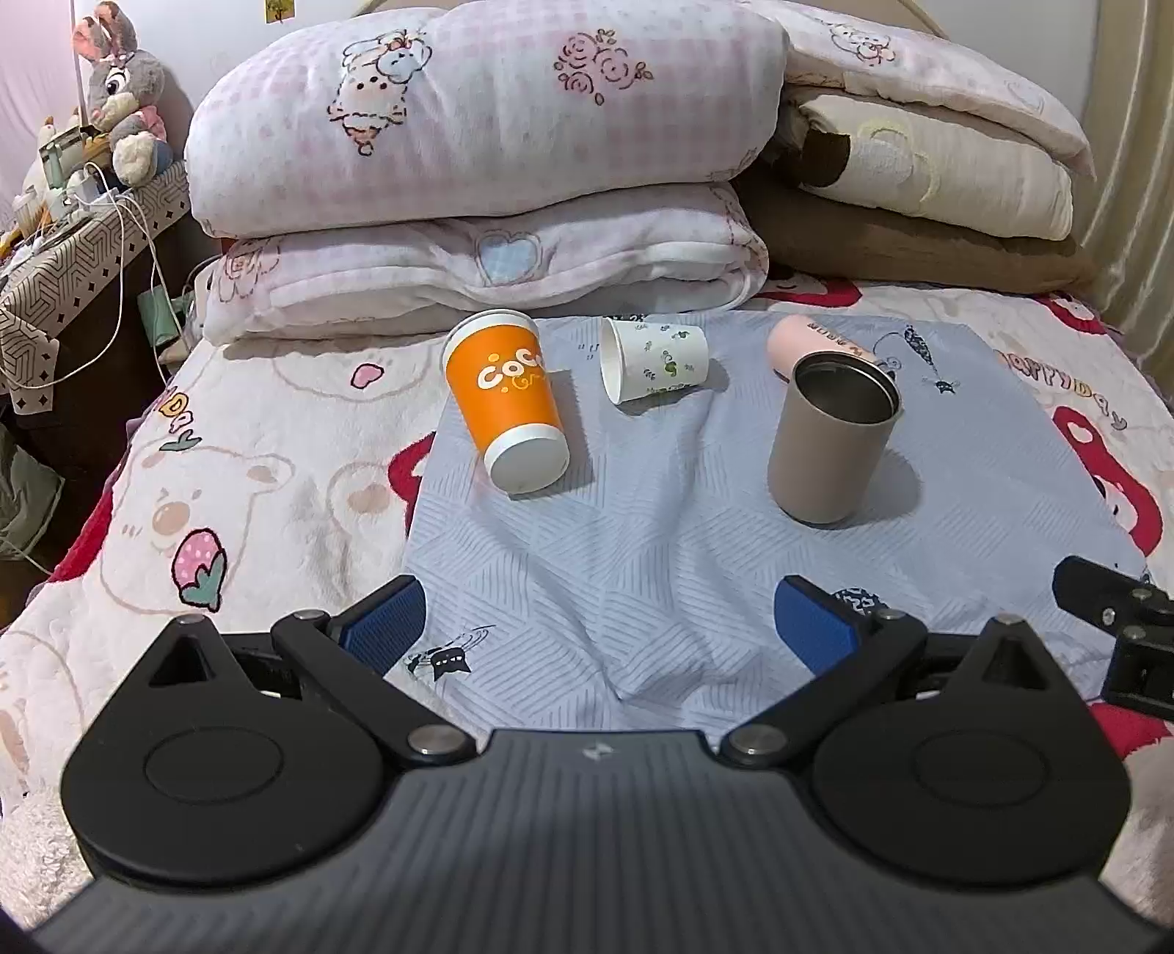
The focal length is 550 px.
Input: How much is the width of the small white floral paper cup near [652, 359]? [meters]
Output: It's about 0.061 m across.
Input: Distance between the pale blue cloth near [630, 586] and the grey metal cup near [833, 436] please
[meters]
Output: Roughly 0.157 m in a straight line.
Input: How much does the small white floral paper cup near [652, 359] measure along its longest side? [meters]
Output: Roughly 0.099 m.
